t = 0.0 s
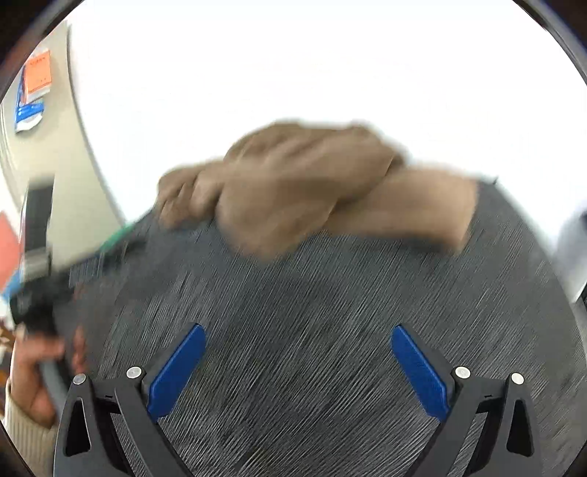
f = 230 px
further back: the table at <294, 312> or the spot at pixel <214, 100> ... spot at pixel <214, 100>
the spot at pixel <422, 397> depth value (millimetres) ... 69
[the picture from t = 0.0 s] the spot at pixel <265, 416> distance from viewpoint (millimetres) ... 132
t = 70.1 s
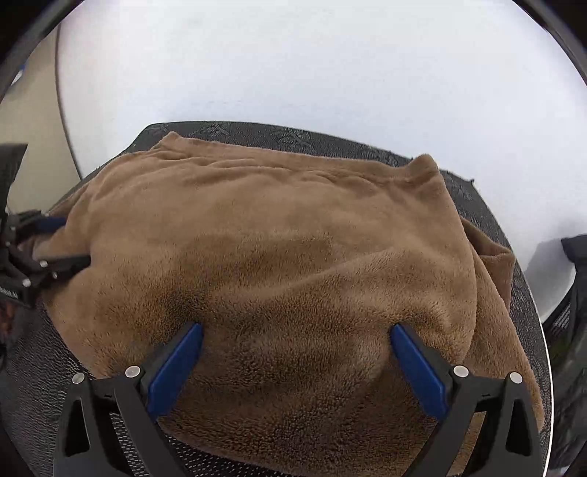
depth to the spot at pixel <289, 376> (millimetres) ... 95
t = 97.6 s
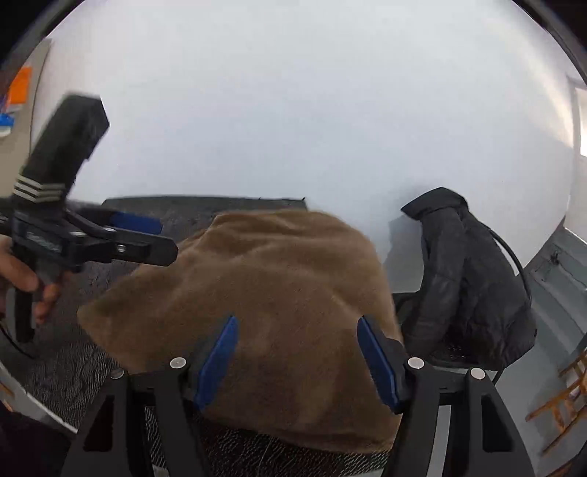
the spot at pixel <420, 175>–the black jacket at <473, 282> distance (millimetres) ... 462
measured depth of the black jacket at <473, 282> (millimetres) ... 439
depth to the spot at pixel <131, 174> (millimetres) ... 654
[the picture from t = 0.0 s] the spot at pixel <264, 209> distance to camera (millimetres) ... 222
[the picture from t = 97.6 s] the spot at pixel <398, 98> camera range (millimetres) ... 567
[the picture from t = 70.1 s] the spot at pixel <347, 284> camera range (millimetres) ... 122
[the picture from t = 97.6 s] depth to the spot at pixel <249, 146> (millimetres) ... 657
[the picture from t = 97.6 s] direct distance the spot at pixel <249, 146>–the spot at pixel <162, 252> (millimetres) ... 600
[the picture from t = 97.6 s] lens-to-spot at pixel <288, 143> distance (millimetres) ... 658
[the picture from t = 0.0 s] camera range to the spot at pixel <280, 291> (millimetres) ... 204
